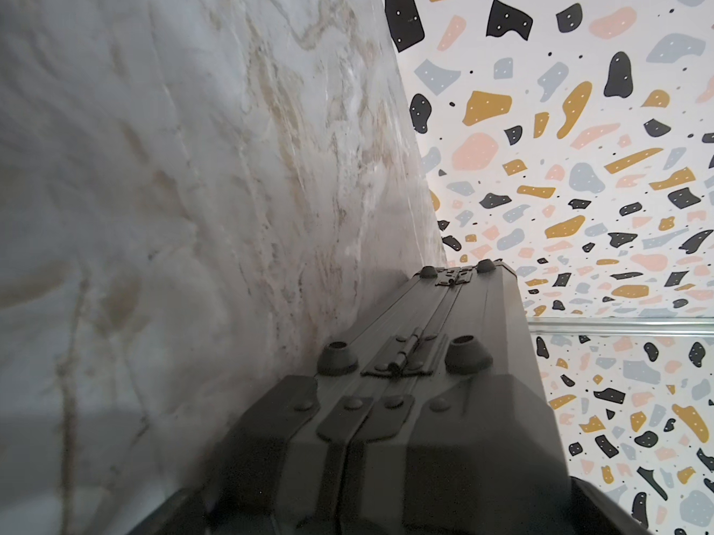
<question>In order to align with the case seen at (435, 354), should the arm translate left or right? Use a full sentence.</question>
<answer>In the photo, the case seen at (435, 354) is found to the right of the gripper.</answer>
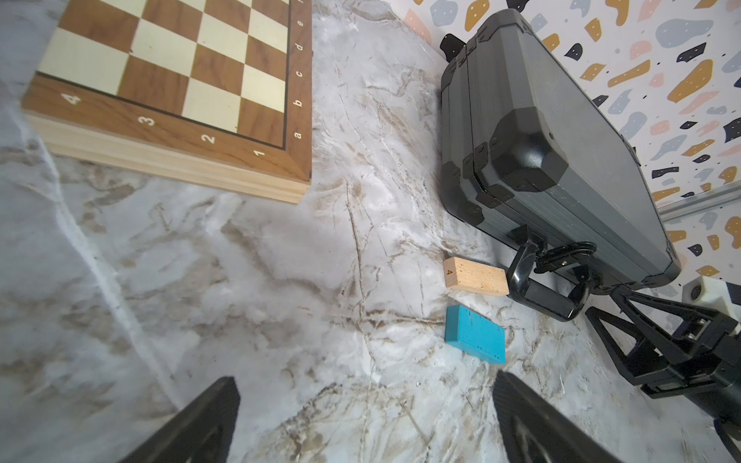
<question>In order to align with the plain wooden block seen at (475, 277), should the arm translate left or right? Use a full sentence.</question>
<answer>In the photo, the plain wooden block seen at (475, 277) is found to the right of the gripper.</answer>
